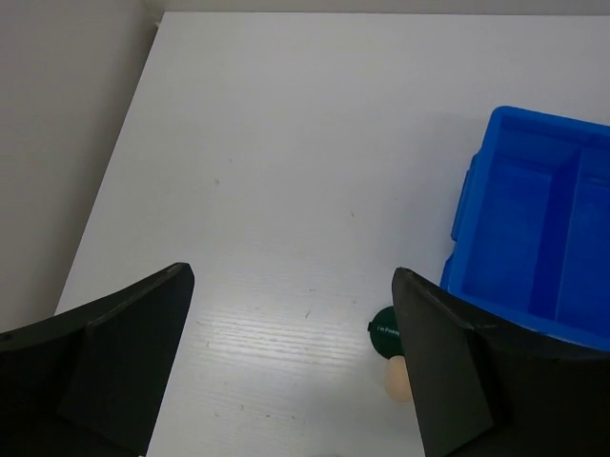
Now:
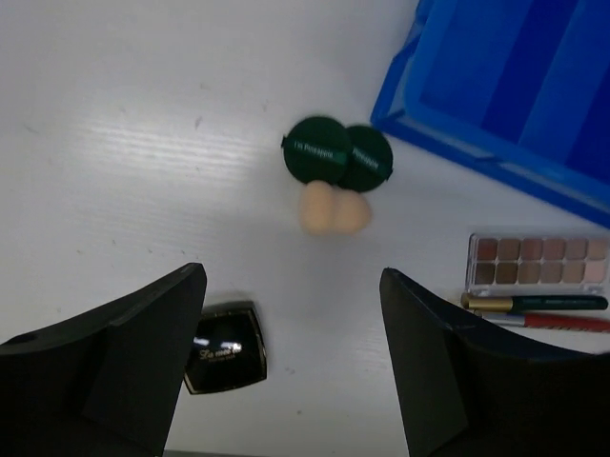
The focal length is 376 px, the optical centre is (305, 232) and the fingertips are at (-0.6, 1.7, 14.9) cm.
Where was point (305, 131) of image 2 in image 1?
[385, 318]
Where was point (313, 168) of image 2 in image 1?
[393, 346]
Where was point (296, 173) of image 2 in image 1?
[381, 351]
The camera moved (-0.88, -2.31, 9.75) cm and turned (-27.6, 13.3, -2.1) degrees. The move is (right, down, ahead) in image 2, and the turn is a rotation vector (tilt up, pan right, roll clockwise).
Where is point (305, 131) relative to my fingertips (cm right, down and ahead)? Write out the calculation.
Same point in image 1: (385, 318)
Lens distortion: small, but the shift is too small to rely on once the turn is undone
Estimated depth ≈ 27.1 cm
Right of the camera = (x - centre x) × depth / focal length = (305 - 305) × 27.1 / 376 = 0.0 cm
Down from the camera = (y - centre y) × depth / focal length = (131 - 232) × 27.1 / 376 = -7.3 cm
From the fingertips = (right, down, depth) - fingertips = (0.0, -7.3, 27.1) - (-0.6, 1.7, 14.9) = (0.6, -9.0, 12.2) cm
If I closed now, would that point be between the fingertips? no
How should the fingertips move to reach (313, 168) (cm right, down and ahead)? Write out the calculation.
Same point in image 1: (393, 346)
Lens distortion: small, but the shift is too small to rely on once the turn is undone
Estimated depth ≈ 27.4 cm
Right of the camera = (x - centre x) × depth / focal length = (313 - 305) × 27.4 / 376 = 0.6 cm
Down from the camera = (y - centre y) × depth / focal length = (168 - 232) × 27.4 / 376 = -4.7 cm
From the fingertips = (right, down, depth) - fingertips = (0.6, -4.7, 27.4) - (-0.6, 1.7, 14.9) = (1.2, -6.4, 12.5) cm
If I closed now, would that point be between the fingertips? no
